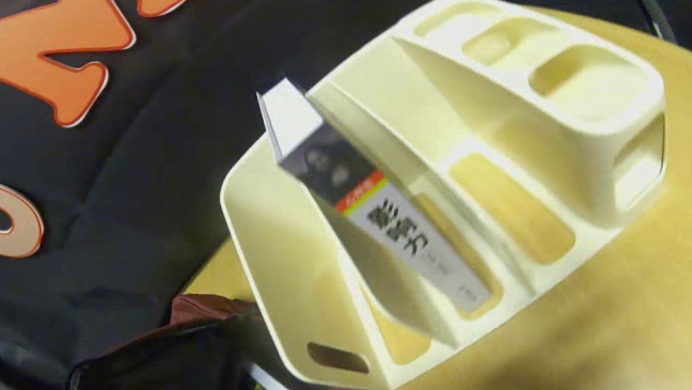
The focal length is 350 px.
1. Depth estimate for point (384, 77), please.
It's about 0.311 metres away.
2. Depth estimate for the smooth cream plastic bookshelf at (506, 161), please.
It's about 0.337 metres away.
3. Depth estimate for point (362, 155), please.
It's about 0.148 metres away.
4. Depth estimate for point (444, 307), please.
It's about 0.283 metres away.
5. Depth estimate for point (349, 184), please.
It's about 0.154 metres away.
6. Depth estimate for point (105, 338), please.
It's about 0.562 metres away.
